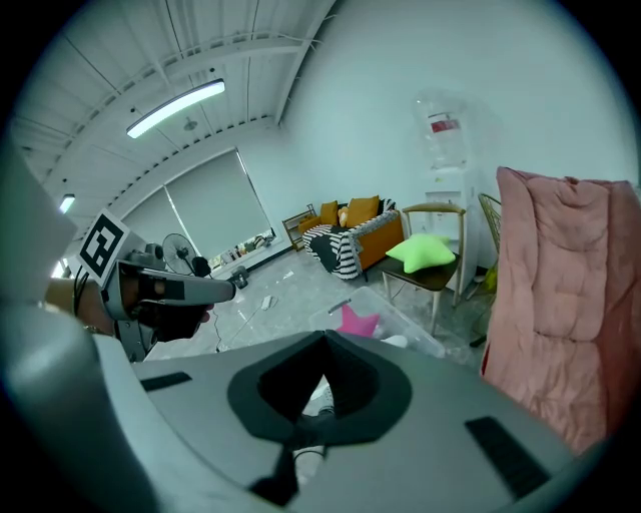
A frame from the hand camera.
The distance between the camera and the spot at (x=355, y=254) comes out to 4.2 ft.
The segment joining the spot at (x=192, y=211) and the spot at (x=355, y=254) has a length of 10.8 ft.
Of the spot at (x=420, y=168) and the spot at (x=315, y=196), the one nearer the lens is the spot at (x=420, y=168).
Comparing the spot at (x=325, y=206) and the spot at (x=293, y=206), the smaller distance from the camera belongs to the spot at (x=325, y=206).
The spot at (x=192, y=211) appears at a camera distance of 8.1 ft.
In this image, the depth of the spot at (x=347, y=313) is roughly 3.0 ft.
